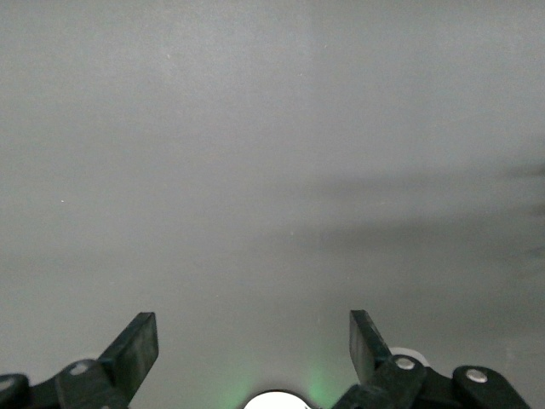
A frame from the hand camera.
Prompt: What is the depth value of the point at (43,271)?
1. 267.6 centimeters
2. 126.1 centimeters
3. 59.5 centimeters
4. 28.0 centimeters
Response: 3

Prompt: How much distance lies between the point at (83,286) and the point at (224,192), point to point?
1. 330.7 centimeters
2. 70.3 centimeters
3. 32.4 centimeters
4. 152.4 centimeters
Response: 3

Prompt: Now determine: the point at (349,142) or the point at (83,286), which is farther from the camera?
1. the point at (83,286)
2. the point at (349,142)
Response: 1

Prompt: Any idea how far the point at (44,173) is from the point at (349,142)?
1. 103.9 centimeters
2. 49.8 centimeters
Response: 2

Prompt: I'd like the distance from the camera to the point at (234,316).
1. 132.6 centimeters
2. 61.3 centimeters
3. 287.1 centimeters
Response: 2

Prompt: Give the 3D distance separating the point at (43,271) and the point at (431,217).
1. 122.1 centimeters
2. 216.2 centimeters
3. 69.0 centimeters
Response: 3

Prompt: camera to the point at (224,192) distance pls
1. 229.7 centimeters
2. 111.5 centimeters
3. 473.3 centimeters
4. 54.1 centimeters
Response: 4

